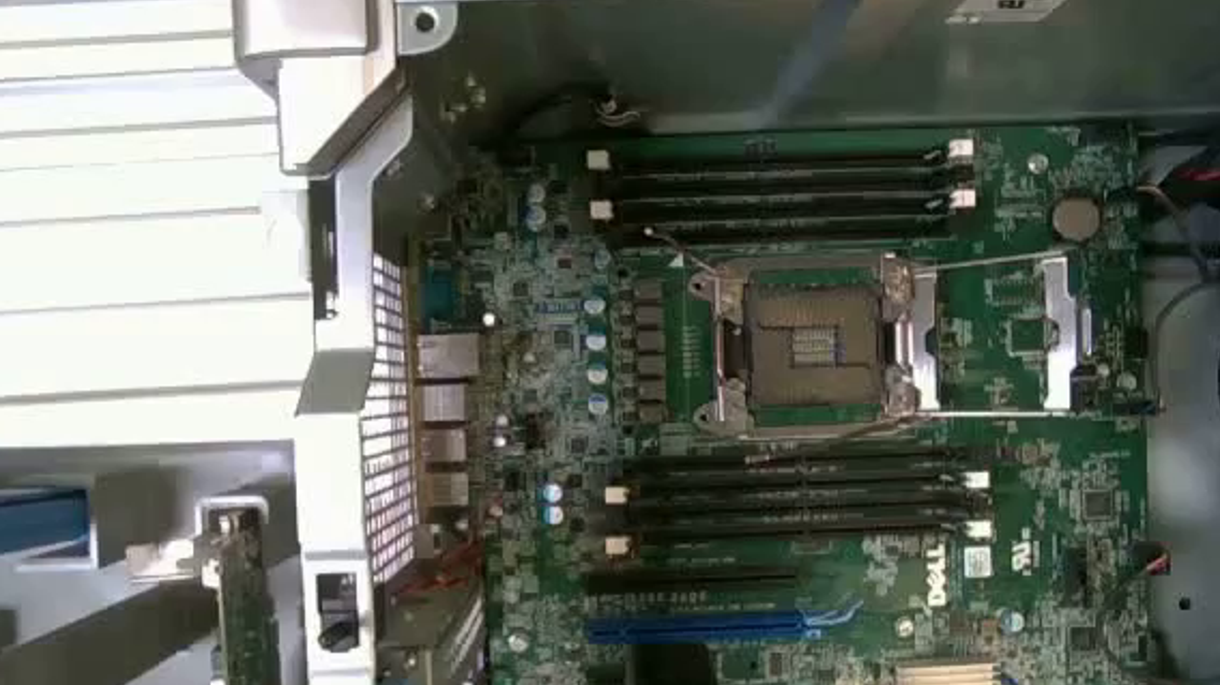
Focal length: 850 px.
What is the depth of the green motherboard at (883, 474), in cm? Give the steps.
Real size: about 28.7 cm
Opposite edges: (468, 477), (1146, 473)
Size in pixels = sqrt((1146 - 468)^2 + (477 - 473)^2) = 678 px
Distance from the camera = focal length * real size / size in pixels = 850 * 28.7 / 678 = 36.0 cm
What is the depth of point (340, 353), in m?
0.222
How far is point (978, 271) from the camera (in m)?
0.355
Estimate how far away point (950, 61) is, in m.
0.287
